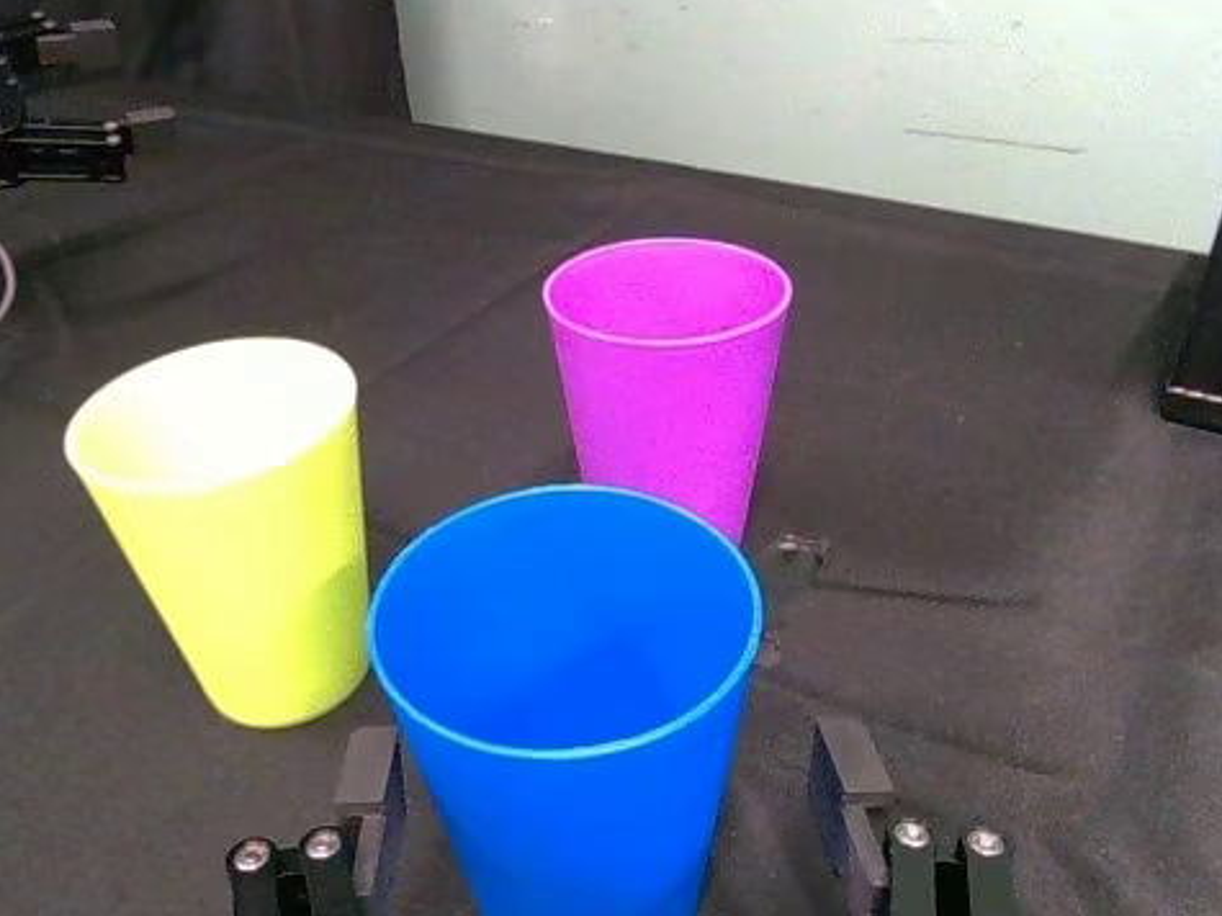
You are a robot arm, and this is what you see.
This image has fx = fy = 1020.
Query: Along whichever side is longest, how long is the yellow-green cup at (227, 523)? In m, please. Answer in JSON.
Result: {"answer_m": 0.094}
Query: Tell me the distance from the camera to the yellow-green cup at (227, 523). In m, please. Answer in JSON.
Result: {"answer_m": 0.205}
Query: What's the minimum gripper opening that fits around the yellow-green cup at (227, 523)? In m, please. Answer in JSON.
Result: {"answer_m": 0.054}
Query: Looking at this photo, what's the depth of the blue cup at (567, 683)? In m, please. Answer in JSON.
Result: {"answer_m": 0.215}
